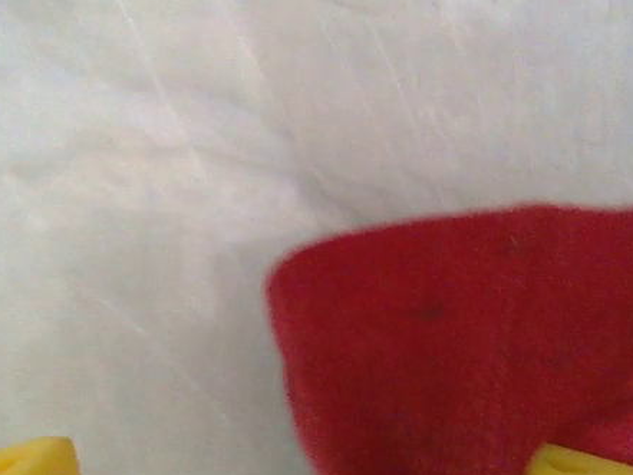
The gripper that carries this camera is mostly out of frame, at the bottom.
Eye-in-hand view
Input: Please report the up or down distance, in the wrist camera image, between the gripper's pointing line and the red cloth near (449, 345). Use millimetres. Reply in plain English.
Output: Roughly 13 mm up.
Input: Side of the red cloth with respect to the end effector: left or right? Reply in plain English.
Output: Pretty sure it's right.
